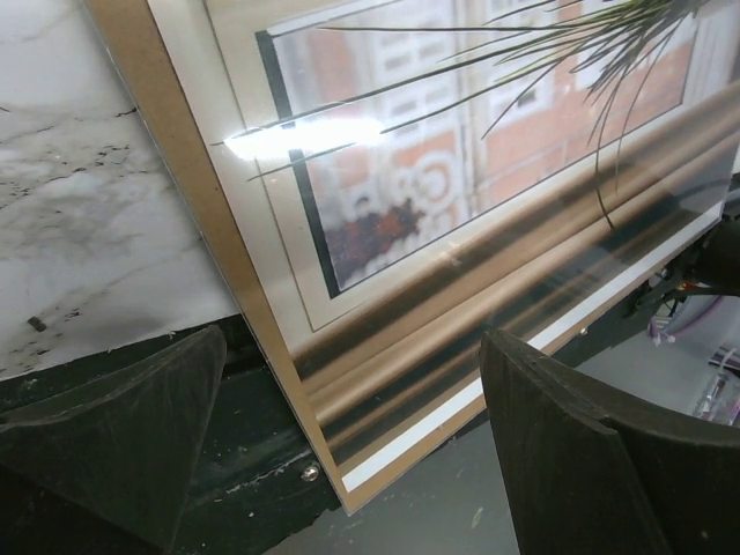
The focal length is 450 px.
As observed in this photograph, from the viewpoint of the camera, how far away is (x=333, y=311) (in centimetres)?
19.5

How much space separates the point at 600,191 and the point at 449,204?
12.9 cm

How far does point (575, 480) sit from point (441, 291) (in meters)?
0.152

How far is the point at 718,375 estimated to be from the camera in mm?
725

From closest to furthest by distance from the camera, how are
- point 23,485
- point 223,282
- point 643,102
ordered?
point 23,485
point 223,282
point 643,102

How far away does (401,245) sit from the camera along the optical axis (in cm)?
20.1

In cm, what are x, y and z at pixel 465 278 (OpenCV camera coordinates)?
(4.8, -0.3, 23.6)

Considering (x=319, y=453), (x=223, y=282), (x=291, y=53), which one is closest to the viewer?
(x=291, y=53)

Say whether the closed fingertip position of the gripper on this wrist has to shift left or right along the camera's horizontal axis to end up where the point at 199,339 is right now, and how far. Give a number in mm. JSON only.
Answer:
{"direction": "left", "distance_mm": 43}

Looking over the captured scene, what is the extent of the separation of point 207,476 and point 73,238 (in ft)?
0.400

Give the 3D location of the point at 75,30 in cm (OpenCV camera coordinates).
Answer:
(-7.3, -6.2, 11.0)

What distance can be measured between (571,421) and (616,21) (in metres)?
0.221

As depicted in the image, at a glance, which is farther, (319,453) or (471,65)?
(319,453)

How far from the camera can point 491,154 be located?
0.208m

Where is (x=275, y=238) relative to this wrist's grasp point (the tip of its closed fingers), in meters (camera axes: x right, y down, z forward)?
(-0.029, -0.035, 0.016)

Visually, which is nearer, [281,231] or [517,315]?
[281,231]

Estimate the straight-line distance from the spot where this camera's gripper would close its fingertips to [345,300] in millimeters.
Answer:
48

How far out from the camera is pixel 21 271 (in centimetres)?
12.6

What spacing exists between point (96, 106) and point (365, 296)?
0.396ft

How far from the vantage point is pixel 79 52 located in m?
0.112

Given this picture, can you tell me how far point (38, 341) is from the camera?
13.7 centimetres

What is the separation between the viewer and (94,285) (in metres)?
0.139

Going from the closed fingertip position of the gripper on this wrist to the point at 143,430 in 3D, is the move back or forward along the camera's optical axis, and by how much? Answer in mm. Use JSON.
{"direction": "back", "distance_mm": 55}

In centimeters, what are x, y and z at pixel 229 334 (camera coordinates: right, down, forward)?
(-5.6, 2.0, 17.6)

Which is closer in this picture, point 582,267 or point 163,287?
point 163,287

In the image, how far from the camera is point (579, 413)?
3.12 inches
